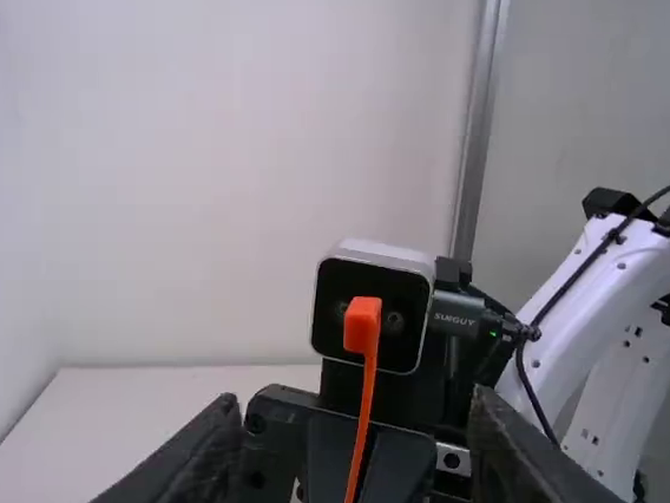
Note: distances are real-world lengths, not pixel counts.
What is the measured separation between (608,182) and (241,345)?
84.0 centimetres

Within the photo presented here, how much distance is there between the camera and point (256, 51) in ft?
2.636

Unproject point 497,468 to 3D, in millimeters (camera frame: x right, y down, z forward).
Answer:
(27, 36, 75)

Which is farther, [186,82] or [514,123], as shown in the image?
[514,123]

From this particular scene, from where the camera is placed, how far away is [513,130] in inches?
34.66

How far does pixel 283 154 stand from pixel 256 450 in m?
0.731

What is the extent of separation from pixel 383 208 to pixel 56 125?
23.77 inches

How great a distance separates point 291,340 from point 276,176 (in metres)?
0.345

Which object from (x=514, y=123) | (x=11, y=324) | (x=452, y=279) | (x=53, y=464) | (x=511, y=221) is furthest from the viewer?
(x=511, y=221)

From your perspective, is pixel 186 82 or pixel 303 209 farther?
pixel 303 209

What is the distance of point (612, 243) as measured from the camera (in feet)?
1.100

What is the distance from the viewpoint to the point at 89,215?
85.7 cm

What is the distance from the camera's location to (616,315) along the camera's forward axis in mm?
323

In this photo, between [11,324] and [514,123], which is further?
[514,123]

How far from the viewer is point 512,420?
0.249ft

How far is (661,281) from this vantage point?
0.330 meters

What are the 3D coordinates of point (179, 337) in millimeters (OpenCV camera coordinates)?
(-315, 174, 951)

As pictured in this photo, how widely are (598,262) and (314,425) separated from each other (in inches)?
10.64

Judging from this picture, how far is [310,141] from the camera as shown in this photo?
861 millimetres

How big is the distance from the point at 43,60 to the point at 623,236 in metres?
0.881

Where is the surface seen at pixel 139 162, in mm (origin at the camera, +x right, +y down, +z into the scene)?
(-351, -161, 839)

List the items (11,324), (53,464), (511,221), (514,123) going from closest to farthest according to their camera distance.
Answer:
1. (53,464)
2. (11,324)
3. (514,123)
4. (511,221)

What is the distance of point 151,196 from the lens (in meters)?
0.860
